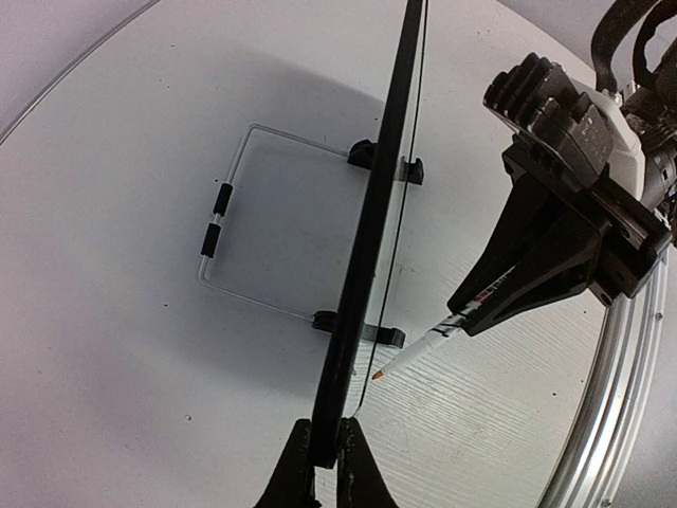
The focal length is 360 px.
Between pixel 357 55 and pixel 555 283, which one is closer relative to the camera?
pixel 555 283

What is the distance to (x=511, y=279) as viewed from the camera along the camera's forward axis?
0.502ft

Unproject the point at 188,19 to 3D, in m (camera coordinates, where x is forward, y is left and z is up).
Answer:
(0.384, 0.185, 0.299)

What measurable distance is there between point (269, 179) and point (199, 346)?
0.16 meters

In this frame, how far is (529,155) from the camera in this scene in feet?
0.52

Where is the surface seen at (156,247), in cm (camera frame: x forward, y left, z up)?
(28.6, 14.9, 0.0)

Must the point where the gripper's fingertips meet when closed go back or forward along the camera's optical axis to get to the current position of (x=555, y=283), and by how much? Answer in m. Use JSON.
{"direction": "forward", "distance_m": 0.069}

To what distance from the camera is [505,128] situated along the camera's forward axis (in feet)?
1.27

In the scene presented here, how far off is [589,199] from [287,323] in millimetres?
228

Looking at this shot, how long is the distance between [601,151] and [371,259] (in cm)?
9.5

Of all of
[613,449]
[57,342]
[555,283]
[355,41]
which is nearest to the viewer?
[555,283]

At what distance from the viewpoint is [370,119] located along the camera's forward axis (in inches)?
14.18

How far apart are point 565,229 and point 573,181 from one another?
0.115 ft

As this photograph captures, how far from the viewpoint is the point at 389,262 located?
1.019 feet

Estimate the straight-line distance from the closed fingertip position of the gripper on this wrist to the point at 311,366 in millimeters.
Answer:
185

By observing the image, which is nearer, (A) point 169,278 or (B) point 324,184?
(A) point 169,278

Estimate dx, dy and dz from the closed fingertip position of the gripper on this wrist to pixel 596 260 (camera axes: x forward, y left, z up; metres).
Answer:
(0.047, -0.128, 0.045)

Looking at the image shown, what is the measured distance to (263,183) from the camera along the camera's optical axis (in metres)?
0.32

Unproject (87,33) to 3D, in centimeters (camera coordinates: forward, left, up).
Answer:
(35.0, 32.8, 29.0)

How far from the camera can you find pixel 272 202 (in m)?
0.31

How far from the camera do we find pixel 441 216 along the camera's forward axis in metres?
0.33

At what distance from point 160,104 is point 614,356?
1.873 feet

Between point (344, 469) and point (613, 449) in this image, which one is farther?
point (613, 449)

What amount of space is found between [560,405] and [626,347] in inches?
4.84

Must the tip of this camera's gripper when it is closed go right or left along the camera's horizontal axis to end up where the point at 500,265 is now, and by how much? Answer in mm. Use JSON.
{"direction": "right", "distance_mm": 83}

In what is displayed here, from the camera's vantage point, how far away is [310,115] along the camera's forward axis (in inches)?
13.81

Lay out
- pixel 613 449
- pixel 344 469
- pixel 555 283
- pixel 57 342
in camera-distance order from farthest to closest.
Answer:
1. pixel 613 449
2. pixel 57 342
3. pixel 555 283
4. pixel 344 469
